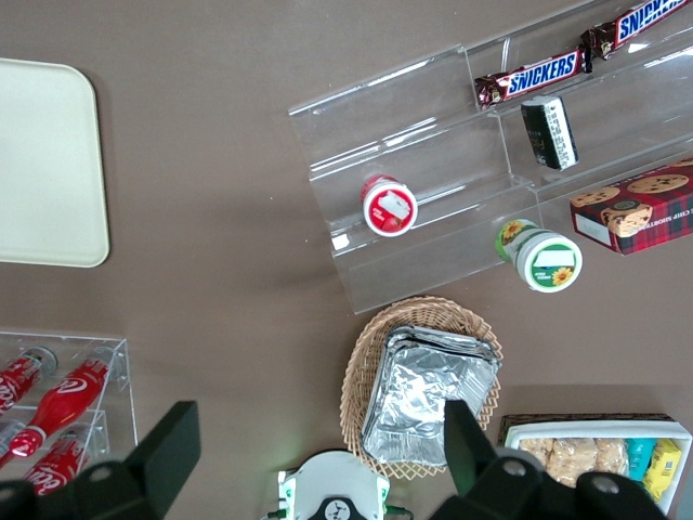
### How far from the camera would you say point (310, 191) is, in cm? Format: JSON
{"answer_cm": 58.3}

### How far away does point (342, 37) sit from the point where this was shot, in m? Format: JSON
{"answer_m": 0.524}

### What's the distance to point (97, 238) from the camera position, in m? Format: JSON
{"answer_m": 0.586}

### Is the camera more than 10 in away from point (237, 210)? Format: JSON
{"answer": true}

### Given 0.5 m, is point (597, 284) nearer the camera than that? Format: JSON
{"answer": false}

